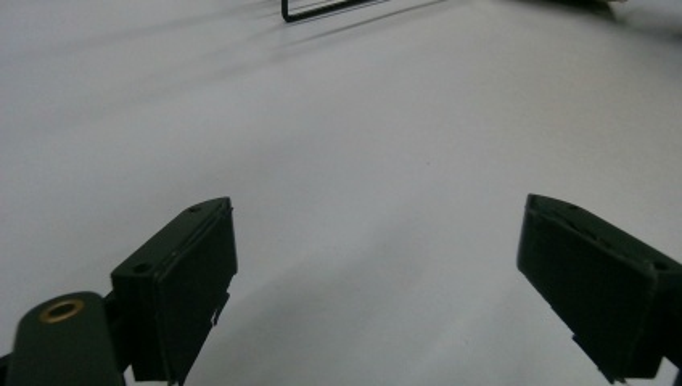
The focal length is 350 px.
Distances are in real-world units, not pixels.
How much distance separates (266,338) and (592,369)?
120 mm

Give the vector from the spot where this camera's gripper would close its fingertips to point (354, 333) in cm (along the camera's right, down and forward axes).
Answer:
(-0.5, 4.3, 1.1)

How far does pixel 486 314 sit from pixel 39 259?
0.168 metres

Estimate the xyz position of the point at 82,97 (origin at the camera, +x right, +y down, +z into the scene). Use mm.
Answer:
(-132, -49, 177)

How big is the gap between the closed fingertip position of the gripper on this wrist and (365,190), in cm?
5.2

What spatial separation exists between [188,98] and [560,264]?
0.182 metres

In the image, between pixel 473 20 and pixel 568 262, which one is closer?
pixel 568 262

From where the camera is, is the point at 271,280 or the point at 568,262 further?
the point at 271,280

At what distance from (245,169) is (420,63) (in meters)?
0.146

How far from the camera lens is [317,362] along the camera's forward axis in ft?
0.385

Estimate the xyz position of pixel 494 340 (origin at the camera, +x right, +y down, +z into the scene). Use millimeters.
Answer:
(57, 55, 130)

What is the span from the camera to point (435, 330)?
12.9 cm

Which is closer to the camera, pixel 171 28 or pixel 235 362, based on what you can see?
pixel 235 362

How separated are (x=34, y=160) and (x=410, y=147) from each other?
0.572 ft

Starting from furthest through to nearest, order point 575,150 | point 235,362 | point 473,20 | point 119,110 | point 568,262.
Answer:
point 473,20
point 575,150
point 119,110
point 235,362
point 568,262

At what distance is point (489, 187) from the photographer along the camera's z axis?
17.6cm

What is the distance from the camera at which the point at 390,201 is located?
16.3 centimetres

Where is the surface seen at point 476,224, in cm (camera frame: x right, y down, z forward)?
(6.3, 1.4, 16.1)

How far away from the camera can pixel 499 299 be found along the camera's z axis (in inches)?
5.50

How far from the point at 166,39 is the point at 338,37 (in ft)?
0.364

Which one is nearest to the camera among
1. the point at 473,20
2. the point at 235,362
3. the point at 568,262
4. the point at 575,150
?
the point at 568,262

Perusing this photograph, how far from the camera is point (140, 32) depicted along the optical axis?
21.7 cm

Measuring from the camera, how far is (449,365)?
0.122 m

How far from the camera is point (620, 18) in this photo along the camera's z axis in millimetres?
332

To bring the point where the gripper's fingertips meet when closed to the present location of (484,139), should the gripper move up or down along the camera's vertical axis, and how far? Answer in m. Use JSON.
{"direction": "up", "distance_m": 0.038}

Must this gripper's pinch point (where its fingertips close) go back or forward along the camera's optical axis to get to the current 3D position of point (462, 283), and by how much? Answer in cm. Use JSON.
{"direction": "forward", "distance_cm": 2.8}

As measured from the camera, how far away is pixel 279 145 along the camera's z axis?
17.5cm
